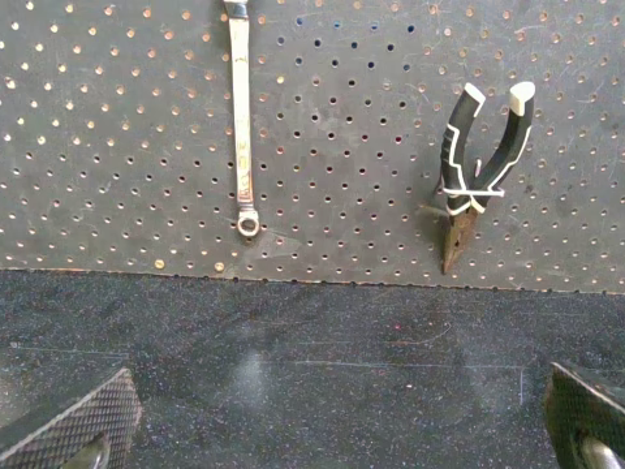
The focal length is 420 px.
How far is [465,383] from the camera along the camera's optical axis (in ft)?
0.936

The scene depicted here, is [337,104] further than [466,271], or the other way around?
[466,271]

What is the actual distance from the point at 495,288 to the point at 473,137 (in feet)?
0.471

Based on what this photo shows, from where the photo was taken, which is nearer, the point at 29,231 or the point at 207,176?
the point at 207,176

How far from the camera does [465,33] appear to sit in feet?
0.968

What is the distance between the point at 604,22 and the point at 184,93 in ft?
1.006

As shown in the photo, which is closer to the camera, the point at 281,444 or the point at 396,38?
the point at 281,444

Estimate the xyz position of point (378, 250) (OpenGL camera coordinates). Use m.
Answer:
(0.058, -0.014, -0.367)

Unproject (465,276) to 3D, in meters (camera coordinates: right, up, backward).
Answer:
(0.139, -0.038, -0.376)

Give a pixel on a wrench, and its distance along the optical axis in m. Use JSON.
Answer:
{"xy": [241, 117], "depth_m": 0.320}

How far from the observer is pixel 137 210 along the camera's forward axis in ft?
1.174

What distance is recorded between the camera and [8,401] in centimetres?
26.8

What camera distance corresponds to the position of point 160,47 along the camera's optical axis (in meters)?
0.304

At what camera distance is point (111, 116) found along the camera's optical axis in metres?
0.325

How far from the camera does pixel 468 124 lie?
27.4 centimetres

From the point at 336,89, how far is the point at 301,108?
0.030 metres

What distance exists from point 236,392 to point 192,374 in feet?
0.114

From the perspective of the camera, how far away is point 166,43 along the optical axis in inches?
11.91
